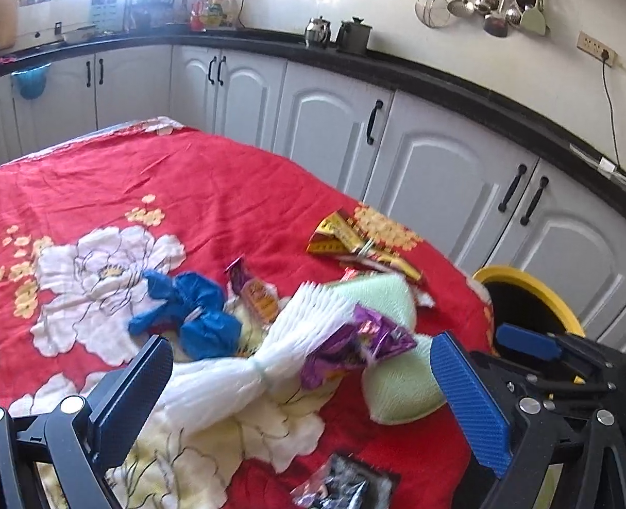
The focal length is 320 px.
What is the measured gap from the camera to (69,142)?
446 millimetres

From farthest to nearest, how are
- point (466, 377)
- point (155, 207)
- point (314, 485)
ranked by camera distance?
point (155, 207), point (314, 485), point (466, 377)

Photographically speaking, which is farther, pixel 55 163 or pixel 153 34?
pixel 153 34

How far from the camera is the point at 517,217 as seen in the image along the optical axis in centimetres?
63.2

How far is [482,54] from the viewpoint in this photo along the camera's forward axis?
92.5 cm

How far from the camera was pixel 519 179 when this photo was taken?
591mm

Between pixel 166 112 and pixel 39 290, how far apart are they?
156.7 cm

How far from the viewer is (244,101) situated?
1.089 m

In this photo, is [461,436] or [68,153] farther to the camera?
[68,153]

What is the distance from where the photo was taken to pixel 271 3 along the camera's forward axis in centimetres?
140.3

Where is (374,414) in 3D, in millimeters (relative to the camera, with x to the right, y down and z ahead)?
(42, 106, 190)

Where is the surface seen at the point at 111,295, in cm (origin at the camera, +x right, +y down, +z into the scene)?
(-17.0, 3.5, 22.9)

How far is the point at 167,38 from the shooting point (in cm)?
119.6

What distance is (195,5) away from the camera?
1.337m

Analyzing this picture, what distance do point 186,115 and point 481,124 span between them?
1337 millimetres

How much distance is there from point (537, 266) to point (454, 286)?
48.1 cm

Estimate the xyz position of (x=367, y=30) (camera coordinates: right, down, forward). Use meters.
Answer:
(0.246, -0.962, 1.110)

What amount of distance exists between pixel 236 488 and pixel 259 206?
30.6cm

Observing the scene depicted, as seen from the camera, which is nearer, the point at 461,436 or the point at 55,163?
the point at 461,436

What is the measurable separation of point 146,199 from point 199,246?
11.7 centimetres

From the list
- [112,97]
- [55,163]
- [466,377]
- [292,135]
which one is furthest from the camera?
[112,97]

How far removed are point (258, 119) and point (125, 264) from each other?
96.5 centimetres

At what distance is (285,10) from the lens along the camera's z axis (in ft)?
4.508
